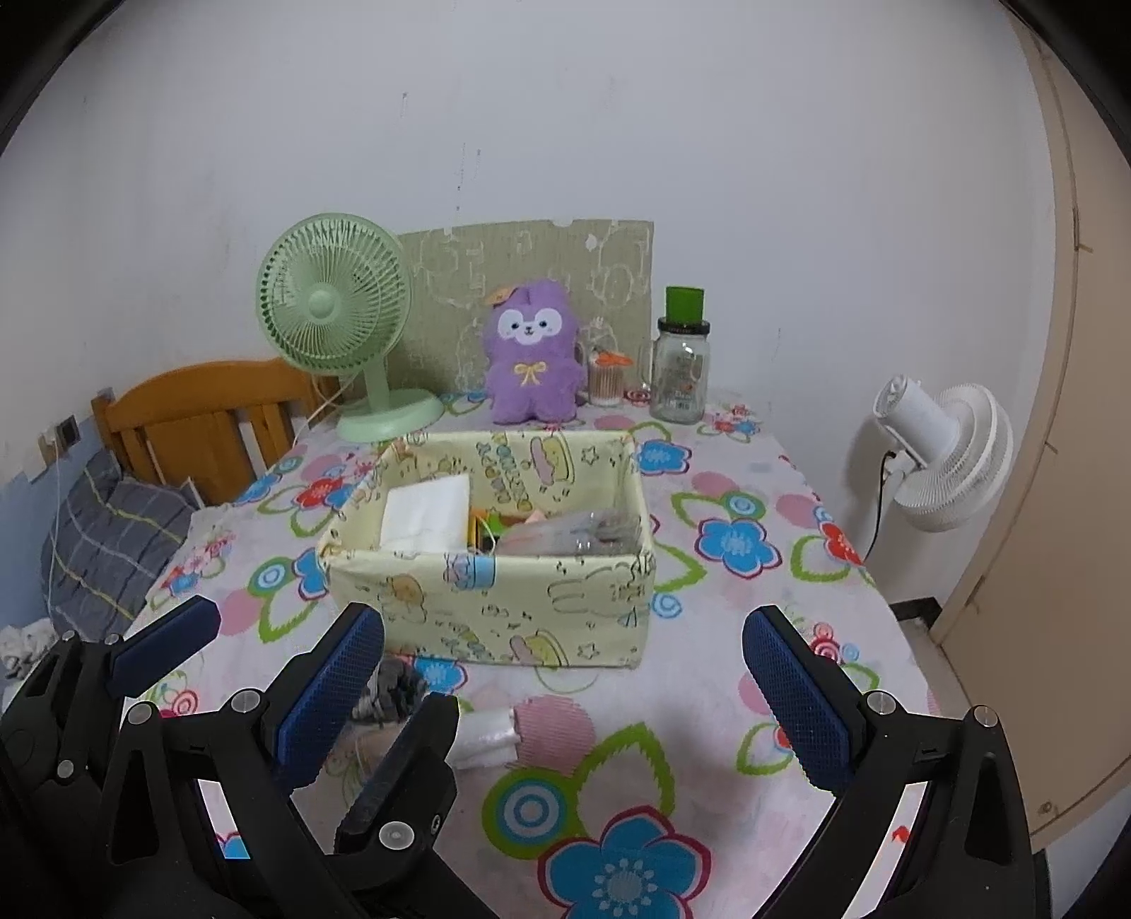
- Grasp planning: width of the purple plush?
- Maybe 12.5 centimetres.
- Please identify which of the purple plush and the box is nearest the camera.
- Closer: the box
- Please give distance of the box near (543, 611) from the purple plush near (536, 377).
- Close to 40.1 centimetres.
